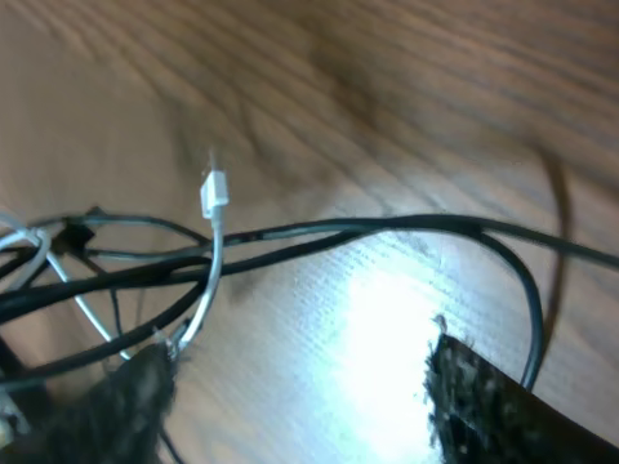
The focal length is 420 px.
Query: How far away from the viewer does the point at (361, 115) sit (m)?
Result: Around 0.197 meters.
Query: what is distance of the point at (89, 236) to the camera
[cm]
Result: Maybe 34.4 centimeters.
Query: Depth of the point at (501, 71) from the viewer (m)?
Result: About 0.164 meters from the camera.
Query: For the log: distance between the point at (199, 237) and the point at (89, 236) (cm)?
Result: Roughly 13.4 centimeters in a straight line.
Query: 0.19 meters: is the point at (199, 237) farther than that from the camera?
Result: yes
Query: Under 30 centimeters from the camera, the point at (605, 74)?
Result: yes
